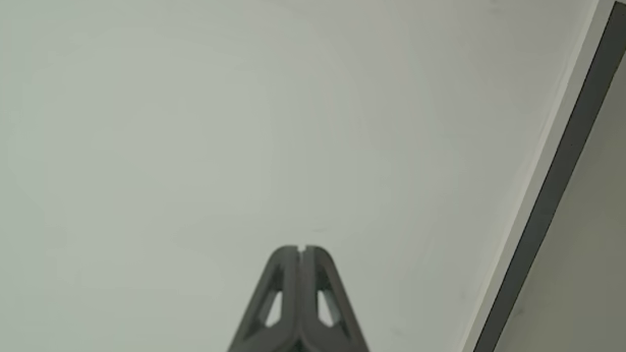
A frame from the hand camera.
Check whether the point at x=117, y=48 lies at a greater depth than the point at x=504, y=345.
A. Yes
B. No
B. No
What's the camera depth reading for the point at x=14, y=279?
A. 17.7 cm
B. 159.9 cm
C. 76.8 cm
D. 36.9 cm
C. 76.8 cm
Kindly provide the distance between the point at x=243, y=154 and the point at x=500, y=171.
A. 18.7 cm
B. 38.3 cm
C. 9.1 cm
B. 38.3 cm
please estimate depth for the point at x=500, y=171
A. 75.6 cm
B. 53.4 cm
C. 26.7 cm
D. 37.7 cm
A. 75.6 cm
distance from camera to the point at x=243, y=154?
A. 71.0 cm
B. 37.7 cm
A. 71.0 cm
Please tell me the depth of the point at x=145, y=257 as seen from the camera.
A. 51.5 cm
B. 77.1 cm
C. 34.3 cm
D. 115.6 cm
B. 77.1 cm
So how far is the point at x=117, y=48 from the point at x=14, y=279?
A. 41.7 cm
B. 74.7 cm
A. 41.7 cm
